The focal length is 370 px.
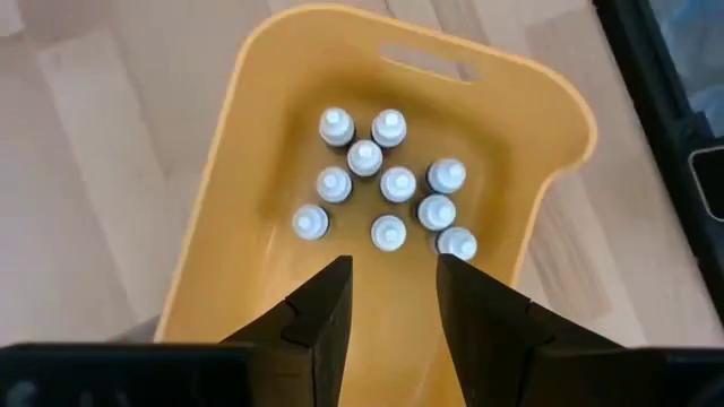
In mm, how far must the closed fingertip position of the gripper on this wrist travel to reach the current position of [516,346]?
50

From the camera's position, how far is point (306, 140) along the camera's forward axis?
0.214m

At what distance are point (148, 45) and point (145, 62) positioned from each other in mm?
11

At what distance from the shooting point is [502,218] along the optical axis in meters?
0.198

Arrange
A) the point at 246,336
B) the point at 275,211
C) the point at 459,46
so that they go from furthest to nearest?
1. the point at 275,211
2. the point at 459,46
3. the point at 246,336

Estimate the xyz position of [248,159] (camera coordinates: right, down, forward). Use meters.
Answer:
(-0.053, -0.022, 0.165)

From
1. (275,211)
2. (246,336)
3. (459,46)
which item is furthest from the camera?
(275,211)

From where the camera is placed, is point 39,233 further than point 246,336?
Yes

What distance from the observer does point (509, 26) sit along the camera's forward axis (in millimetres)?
230

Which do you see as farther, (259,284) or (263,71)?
(259,284)

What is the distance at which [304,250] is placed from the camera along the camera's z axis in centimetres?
21.9

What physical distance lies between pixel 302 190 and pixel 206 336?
0.303 feet

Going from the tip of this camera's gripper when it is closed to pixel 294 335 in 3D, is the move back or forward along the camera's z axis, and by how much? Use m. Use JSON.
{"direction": "back", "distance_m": 0.051}

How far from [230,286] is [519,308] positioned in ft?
0.502

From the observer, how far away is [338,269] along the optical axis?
91mm

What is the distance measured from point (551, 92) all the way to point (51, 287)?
0.293 m

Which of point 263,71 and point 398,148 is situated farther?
point 398,148

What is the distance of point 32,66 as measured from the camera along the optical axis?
225 mm

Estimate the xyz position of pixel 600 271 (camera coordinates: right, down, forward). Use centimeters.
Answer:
(14.8, 4.0, 22.9)

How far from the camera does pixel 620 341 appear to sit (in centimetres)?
22.8

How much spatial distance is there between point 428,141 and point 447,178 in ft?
0.131

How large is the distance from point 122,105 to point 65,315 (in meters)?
0.134

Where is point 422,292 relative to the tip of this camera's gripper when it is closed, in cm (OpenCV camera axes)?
(2.5, 3.2, 11.3)

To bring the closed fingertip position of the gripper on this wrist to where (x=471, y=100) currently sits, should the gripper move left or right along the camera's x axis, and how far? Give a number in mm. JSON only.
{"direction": "right", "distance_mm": 42}

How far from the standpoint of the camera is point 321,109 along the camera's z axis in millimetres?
207

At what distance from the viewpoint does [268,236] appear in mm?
215

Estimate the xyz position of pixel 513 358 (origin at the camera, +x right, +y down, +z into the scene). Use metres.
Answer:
(0.026, 0.026, 0.064)
